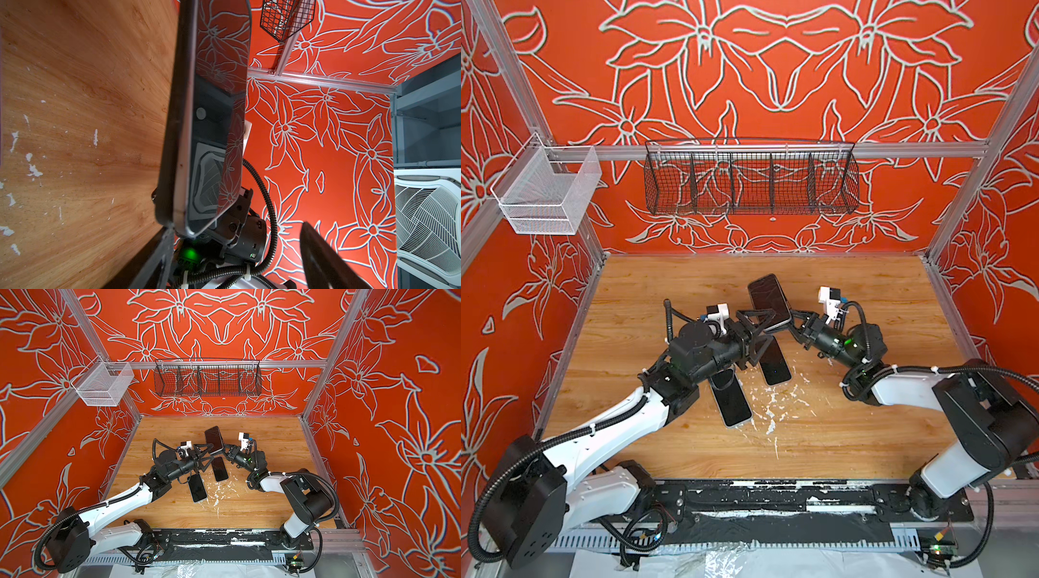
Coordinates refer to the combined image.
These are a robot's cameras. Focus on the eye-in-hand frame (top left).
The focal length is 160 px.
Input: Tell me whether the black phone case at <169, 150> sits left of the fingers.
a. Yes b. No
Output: a
